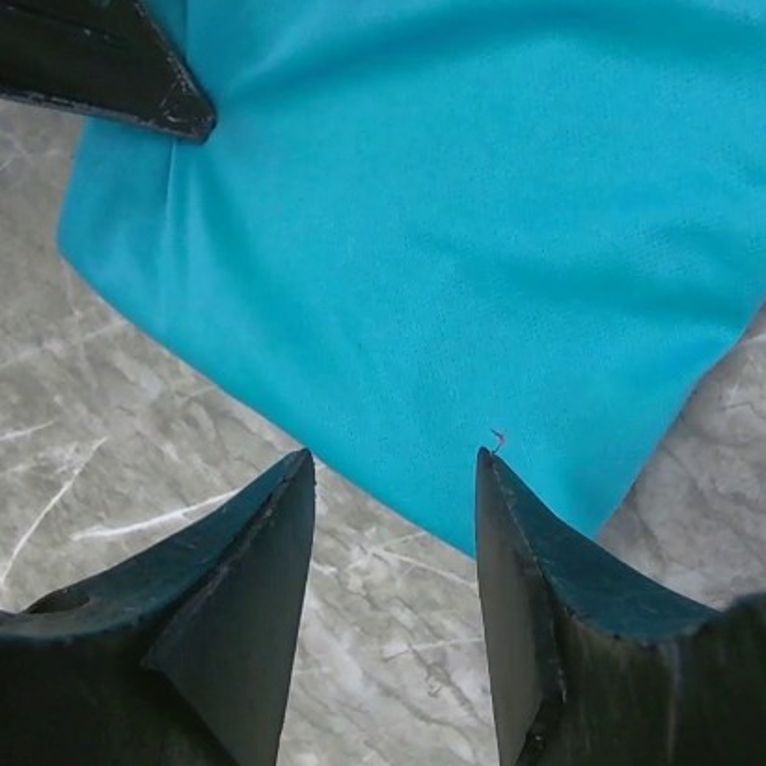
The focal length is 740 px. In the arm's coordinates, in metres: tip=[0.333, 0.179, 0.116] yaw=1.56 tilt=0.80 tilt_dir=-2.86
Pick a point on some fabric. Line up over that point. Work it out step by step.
Fabric: at (507, 179)
Where the gripper would land: (475, 411)
Gap right in the picture ~ 0.009 m
Gap up in the picture ~ 0.070 m
Picture right, in the arm's axes = (cos(yaw), sin(yaw)) = (cos(1.56), sin(1.56)) = (0.011, 1.000)
Picture up, in the arm's axes = (-sin(yaw), cos(yaw)) = (-1.000, 0.011)
Move = gap right * picture right + gap up * picture up = 0.009 * (0.011, 1.000) + 0.070 * (-1.000, 0.011) = (-0.070, 0.010) m
Goal = tip + move = (0.333, 0.179) + (-0.070, 0.010) = (0.263, 0.189) m
Length of the move = sqrt((-0.070)**2 + 0.010**2) = 0.071 m
Already lined up (within 0.02 m)? 0.071 >= 0.02, so no
